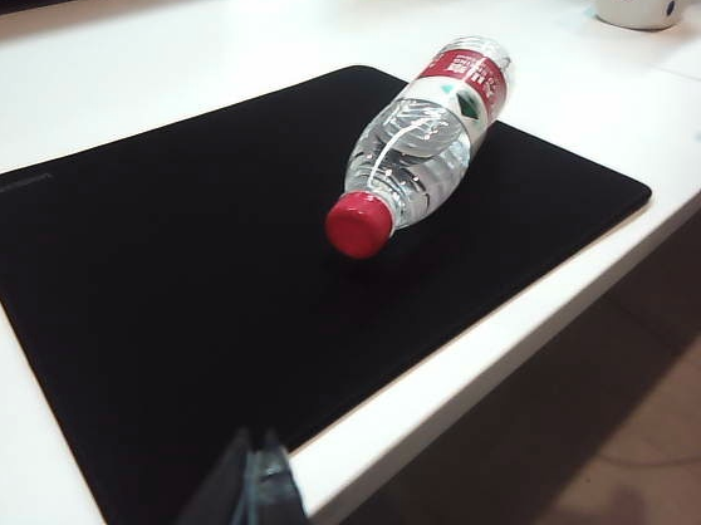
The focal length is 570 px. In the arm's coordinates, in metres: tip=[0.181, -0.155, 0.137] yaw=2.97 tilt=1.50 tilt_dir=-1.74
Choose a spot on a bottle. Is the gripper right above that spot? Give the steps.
Bottle: pixel (412, 155)
Where the gripper would land: below the picture
Error right in the picture: about 0.060 m
Error up in the picture: about 0.218 m
Picture right, in the arm's axes = (cos(yaw), sin(yaw)) = (cos(2.97), sin(2.97)) = (-0.985, 0.171)
Picture up, in the arm's axes = (-sin(yaw), cos(yaw)) = (-0.171, -0.985)
Move = error right * picture right + error up * picture up = 0.060 * (-0.985, 0.171) + 0.218 * (-0.171, -0.985) = (-0.096, -0.204) m
Target = tip + move = (0.181, -0.155) + (-0.096, -0.204) = (0.085, -0.359) m
Length of the move = sqrt((-0.096)^2 + (-0.204)^2) = 0.225 m
Lined up (within 0.02 m)? 0.225 >= 0.02, so no
